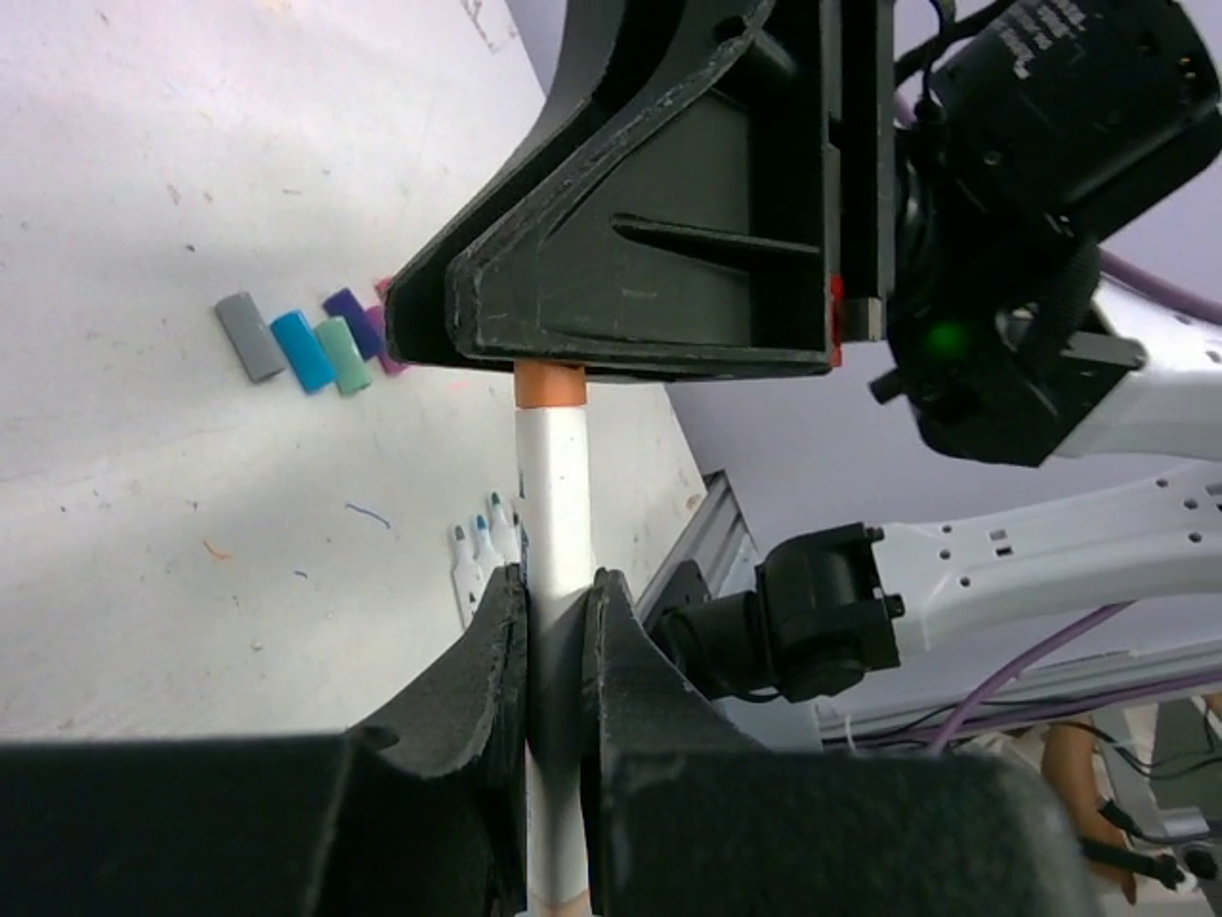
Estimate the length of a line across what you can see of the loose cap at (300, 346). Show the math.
True size ≈ 3.1 cm
Edge pixels: (283, 314), (323, 388)
Size in the image = √((323 − 283)² + (388 − 314)²) = 84 px
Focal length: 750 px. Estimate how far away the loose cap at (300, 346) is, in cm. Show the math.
Distance from the camera = focal length × true size ÷ size in the image = 750 × 3.1 ÷ 84 = 27.7 cm
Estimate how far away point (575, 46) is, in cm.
16.6
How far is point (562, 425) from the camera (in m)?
0.126
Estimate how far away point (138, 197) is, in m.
0.247
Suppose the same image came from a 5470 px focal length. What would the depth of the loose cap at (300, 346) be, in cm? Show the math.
Distance from the camera = focal length × true size ÷ size in the image = 5470 × 3.1 ÷ 84 = 201.9 cm
